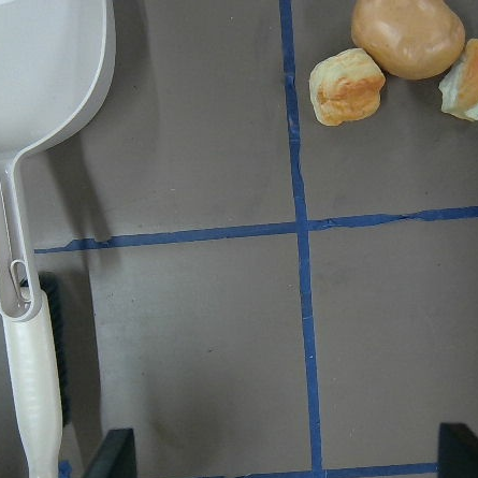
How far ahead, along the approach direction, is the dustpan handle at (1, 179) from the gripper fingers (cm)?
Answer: about 24.4 centimetres
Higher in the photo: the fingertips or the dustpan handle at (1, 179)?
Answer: the dustpan handle at (1, 179)
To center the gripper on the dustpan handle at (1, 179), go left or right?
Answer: left
